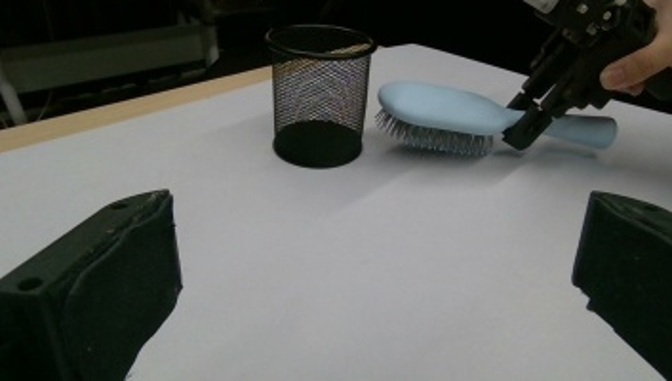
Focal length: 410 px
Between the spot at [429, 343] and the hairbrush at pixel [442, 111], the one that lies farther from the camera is the hairbrush at pixel [442, 111].
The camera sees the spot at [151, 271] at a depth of 0.080 meters.
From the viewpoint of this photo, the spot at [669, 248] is 0.069 meters away.
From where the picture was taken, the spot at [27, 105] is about 1.741 meters away.
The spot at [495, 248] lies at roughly 0.281 meters from the camera.
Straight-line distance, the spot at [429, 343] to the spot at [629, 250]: 0.155 meters.
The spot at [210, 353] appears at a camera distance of 0.205 meters.
